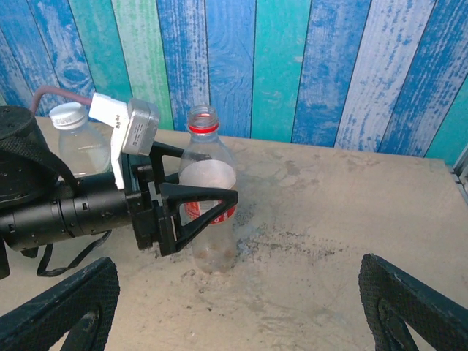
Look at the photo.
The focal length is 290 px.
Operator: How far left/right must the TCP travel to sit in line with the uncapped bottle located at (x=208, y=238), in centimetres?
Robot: left by 3.6 centimetres
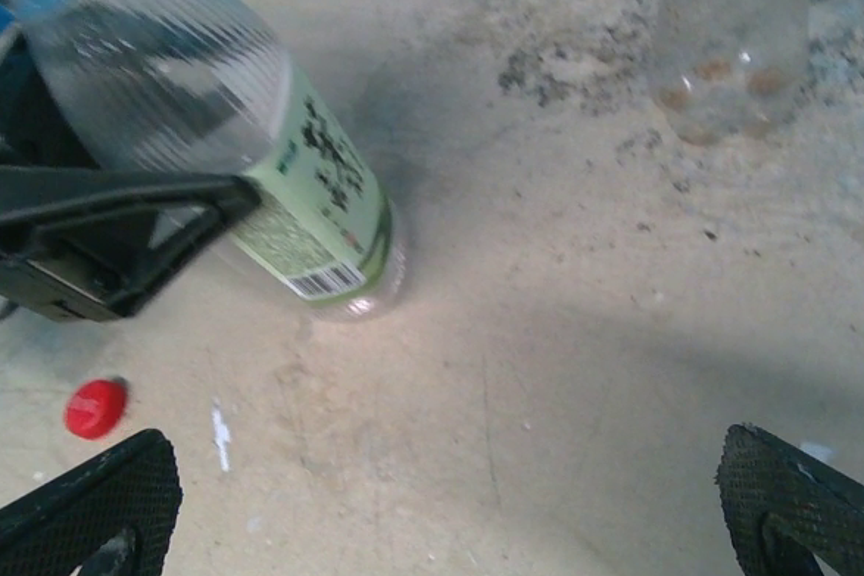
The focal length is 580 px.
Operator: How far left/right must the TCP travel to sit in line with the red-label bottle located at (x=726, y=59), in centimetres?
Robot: right by 13.1 centimetres
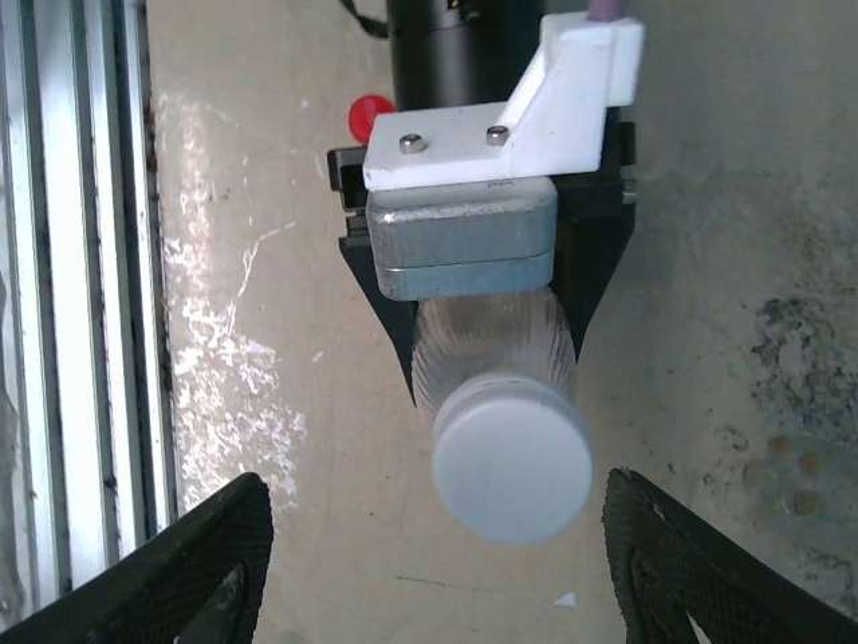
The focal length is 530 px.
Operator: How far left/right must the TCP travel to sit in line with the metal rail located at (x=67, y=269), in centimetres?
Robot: left by 22.4 centimetres
